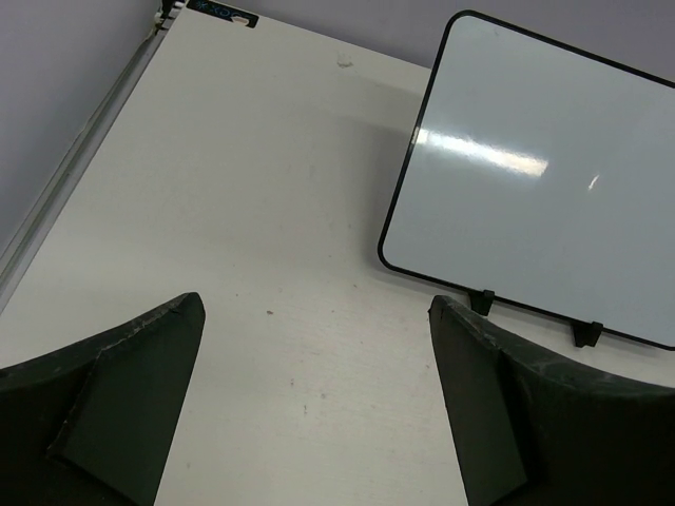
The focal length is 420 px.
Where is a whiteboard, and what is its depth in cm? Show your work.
Pixel: (535, 195)
Edge pixels: (524, 305), (595, 57)
Size in pixels = sqrt((595 - 524)^2 + (305 - 57)^2) = 258 px
Actual size: about 28.8 cm
Depth = focal length * actual size / size in pixels = 420 * 28.8 / 258 = 46.9 cm
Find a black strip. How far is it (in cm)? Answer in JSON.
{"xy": [420, 116], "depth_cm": 45.7}
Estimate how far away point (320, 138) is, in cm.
58.1
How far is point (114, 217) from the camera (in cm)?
46.5
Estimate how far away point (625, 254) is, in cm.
49.8
